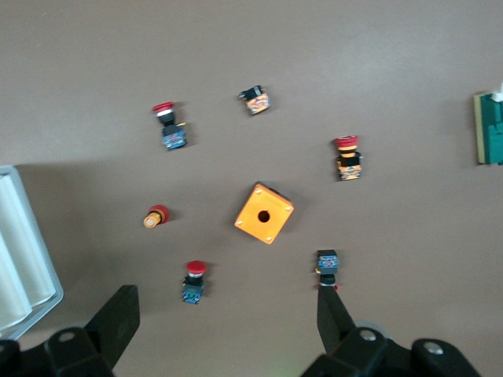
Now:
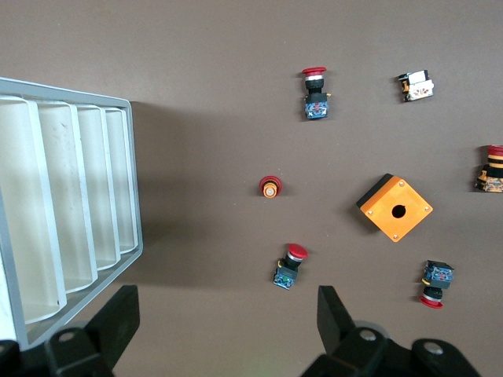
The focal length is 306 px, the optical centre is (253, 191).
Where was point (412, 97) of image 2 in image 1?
[254, 111]
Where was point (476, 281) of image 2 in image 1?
[366, 260]
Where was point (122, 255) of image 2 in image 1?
[34, 307]
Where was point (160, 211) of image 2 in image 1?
[69, 257]
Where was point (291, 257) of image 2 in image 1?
[190, 274]
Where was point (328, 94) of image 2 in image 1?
[182, 123]
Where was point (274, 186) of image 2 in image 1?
[157, 215]
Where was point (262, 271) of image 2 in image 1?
[174, 291]
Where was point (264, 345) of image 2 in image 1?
[196, 357]
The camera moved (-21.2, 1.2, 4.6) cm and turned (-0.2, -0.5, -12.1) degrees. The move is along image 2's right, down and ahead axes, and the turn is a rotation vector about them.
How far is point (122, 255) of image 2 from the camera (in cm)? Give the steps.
In image 1: (34, 307)
Lens distortion: small
Without the rotation = (34, 307) rotated by (0.2, 0.5, 12.1) degrees = (19, 257)
Parallax in x = 19 - 122 = -103 px
Pixels from centre = 19 - 253 = -234 px
Depth = (focal length * move right - pixels from centre * move ahead) / parallax = (306 * (-21.2) - (-234) * 4.6) / (-103) = (-6487.2 - (-1076.4)) / (-103) = -5410.8 / (-103) = 52.5 cm
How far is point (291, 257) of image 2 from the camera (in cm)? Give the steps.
In image 1: (190, 274)
Lens distortion: small
Without the rotation = (190, 274) rotated by (0.2, 0.5, 12.1) degrees = (177, 258)
Parallax in x = 177 - 291 = -114 px
Pixels from centre = 177 - 253 = -76 px
Depth = (focal length * move right - pixels from centre * move ahead) / parallax = (306 * (-21.2) - (-76) * 4.6) / (-114) = (-6487.2 - (-349.6)) / (-114) = -6137.6 / (-114) = 53.8 cm
